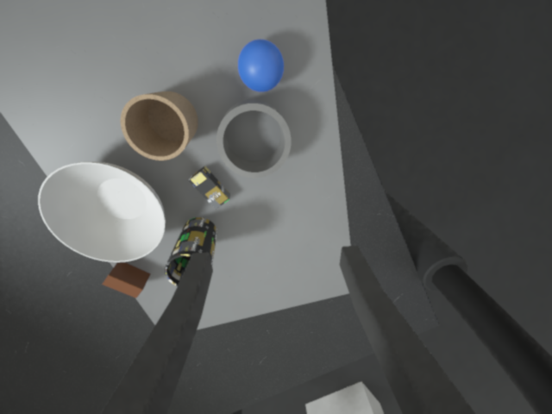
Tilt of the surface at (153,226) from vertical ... 42°
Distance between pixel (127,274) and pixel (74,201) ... 6 in
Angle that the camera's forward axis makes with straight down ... 29°
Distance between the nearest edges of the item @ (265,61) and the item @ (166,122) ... 3 in
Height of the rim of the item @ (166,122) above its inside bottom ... 3 in
